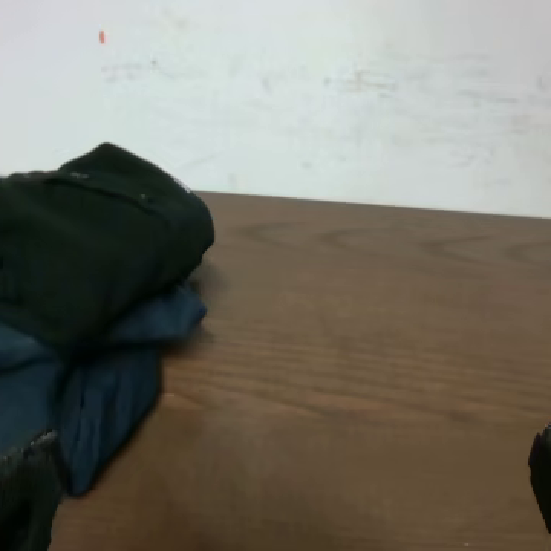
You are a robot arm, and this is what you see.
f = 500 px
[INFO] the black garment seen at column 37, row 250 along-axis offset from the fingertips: 0.167 m
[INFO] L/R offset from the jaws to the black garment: Left by 0.137 m
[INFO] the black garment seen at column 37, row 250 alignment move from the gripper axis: Left by 0.137 m, then down by 0.029 m
